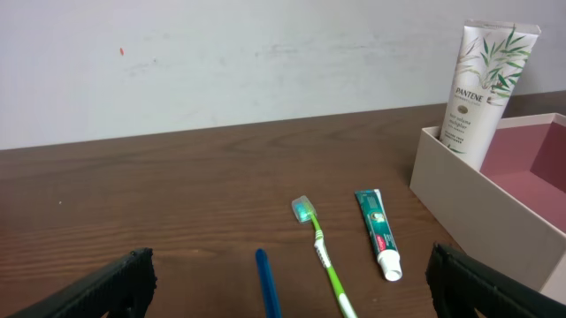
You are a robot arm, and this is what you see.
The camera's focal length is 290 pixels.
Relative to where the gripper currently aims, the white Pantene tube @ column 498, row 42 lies 194 millimeters right and 54 millimeters up.
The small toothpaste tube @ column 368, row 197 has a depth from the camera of 367 millimeters.
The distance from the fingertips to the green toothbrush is 270 millimeters.
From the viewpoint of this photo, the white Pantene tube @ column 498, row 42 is 259 millimeters away.
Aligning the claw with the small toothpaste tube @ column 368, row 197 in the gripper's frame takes 106 millimeters right and 133 millimeters down.
